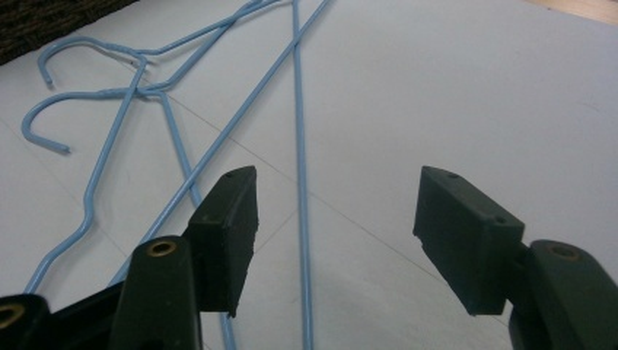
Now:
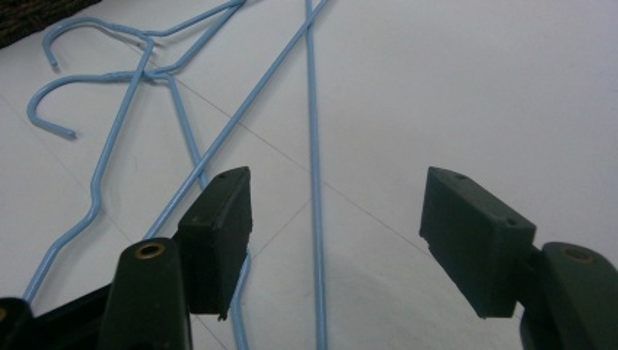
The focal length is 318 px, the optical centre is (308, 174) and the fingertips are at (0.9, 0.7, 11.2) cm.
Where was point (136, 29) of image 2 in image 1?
[129, 48]
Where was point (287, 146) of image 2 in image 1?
[275, 158]
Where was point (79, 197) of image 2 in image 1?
[72, 210]
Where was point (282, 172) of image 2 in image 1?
[269, 184]
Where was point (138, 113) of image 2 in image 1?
[131, 129]
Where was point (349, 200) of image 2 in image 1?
[335, 209]
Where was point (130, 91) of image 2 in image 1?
[123, 107]
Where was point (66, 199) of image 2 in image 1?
[59, 212]
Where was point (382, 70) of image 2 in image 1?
[367, 85]
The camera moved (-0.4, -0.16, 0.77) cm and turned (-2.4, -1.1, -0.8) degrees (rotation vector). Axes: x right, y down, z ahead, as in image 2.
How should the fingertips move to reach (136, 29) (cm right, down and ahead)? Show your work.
Same point in image 1: (129, 48)
Lens distortion: small
Corrected for the turn = (129, 48) rotated by (2.4, 1.1, 0.8) degrees = (136, 31)
Shift in y = 31 - 29 = 2 px, too small to triangulate
Estimated depth ≈ 25.3 cm
Right of the camera = (x - centre x) * depth / focal length = (136 - 308) * 25.3 / 318 = -13.7 cm
Down from the camera = (y - centre y) * depth / focal length = (29 - 174) * 25.3 / 318 = -11.5 cm
Offset = (right, down, depth) - fingertips = (-13.7, -11.5, 25.3) - (0.9, 0.7, 11.2) = (-14.6, -12.2, 14.1) cm
If I closed now, would that point be between the fingertips? no
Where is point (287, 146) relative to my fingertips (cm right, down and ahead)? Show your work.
Same point in image 1: (275, 158)
Lens distortion: small
Corrected for the turn = (275, 158) rotated by (2.4, 1.1, 0.8) degrees = (281, 144)
Shift in x = 281 - 287 = -6 px, too small to triangulate
Estimated depth ≈ 19.4 cm
Right of the camera = (x - centre x) * depth / focal length = (287 - 308) * 19.4 / 318 = -1.3 cm
Down from the camera = (y - centre y) * depth / focal length = (146 - 174) * 19.4 / 318 = -1.7 cm
Offset = (right, down, depth) - fingertips = (-1.3, -1.7, 19.4) - (0.9, 0.7, 11.2) = (-2.2, -2.4, 8.2) cm
If I closed now, would that point be between the fingertips? no
